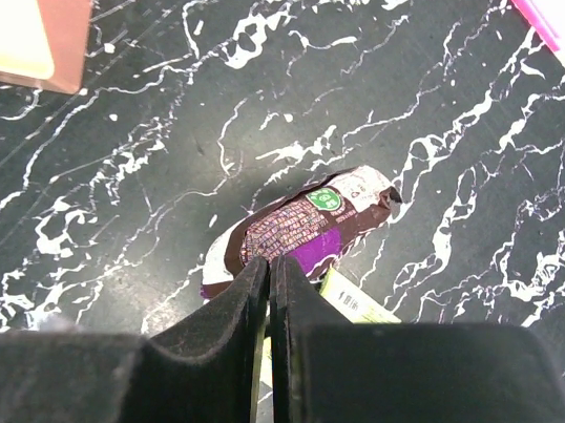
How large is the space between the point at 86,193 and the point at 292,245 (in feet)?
0.65

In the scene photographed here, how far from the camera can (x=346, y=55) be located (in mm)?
311

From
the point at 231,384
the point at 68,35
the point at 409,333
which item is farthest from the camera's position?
the point at 68,35

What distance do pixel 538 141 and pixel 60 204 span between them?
37.2 centimetres

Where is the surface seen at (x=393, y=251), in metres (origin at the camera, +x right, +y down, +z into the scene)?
(0.087, 0.031, 0.322)

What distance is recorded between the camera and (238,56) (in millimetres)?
305

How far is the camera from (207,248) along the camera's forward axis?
1.014 feet

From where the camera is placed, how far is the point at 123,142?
300mm

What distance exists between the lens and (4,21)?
0.29 metres

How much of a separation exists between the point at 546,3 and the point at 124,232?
36.7 centimetres

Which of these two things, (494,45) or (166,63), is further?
(494,45)

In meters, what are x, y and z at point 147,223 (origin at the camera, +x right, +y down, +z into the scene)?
(-0.099, 0.009, 0.304)

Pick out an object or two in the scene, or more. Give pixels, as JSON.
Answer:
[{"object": "purple packet", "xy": [310, 226]}]

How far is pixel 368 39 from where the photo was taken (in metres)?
0.31

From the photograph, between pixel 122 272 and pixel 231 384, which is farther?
pixel 122 272

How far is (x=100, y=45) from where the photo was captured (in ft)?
0.97

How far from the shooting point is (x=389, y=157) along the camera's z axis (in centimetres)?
31.8

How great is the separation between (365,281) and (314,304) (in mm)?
237
